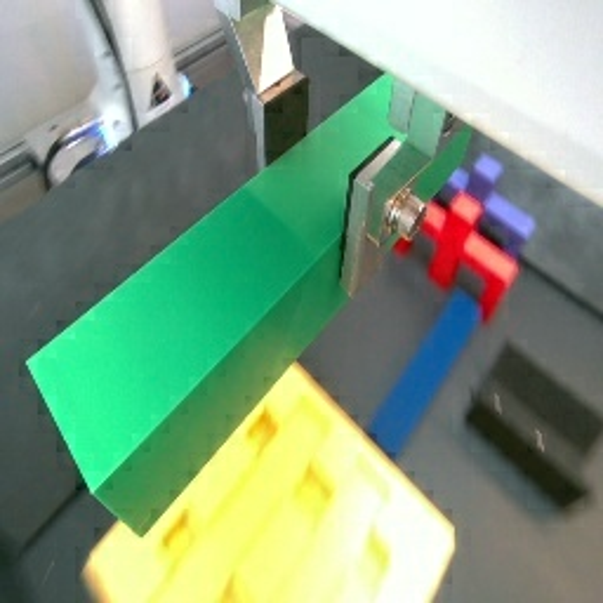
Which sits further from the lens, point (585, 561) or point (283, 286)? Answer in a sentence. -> Out of point (283, 286) and point (585, 561), the one further from the camera is point (585, 561).
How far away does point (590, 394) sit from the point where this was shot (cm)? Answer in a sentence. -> From where the picture was taken, point (590, 394) is about 44.8 centimeters away.
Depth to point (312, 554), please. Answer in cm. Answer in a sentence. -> Point (312, 554) appears at a camera distance of 32.5 centimeters.
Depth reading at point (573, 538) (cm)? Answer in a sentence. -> The depth of point (573, 538) is 37.3 centimeters.
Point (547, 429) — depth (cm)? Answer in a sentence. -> Looking through the camera, point (547, 429) is about 42.0 centimeters away.
